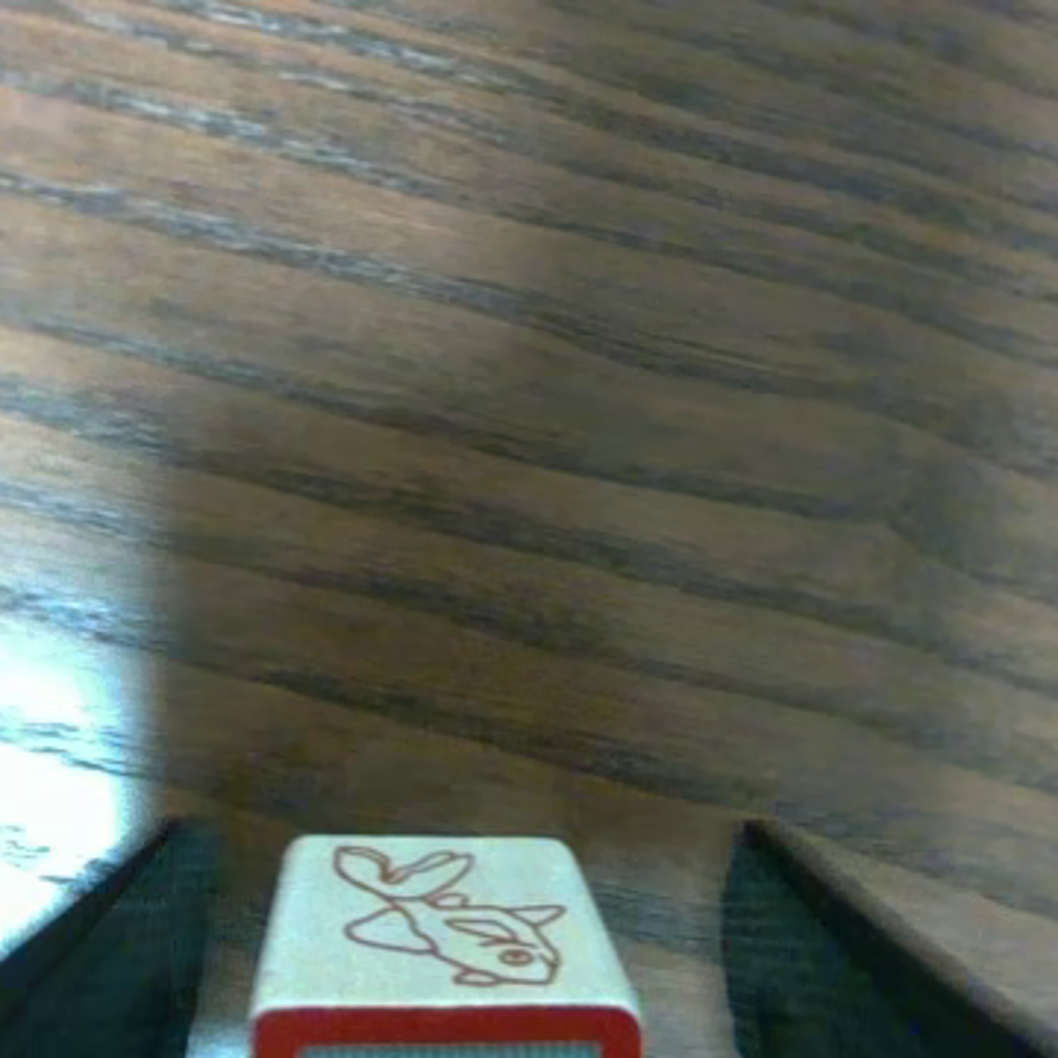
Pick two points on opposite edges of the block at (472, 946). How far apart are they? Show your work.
True size ~ 2.8 cm
Endpoints: (265, 946), (612, 946)
Size in the image = 612 - 265 = 347 px
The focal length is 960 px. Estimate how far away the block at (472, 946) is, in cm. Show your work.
Depth = focal length * true size / size in the image = 960 * 2.8 / 347 = 7.7 cm
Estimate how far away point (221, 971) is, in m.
0.099
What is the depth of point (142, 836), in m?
0.098
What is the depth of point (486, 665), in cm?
9.9
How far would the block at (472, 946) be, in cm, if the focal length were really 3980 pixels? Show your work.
Depth = focal length * true size / size in the image = 3980 * 2.8 / 347 = 32.1 cm
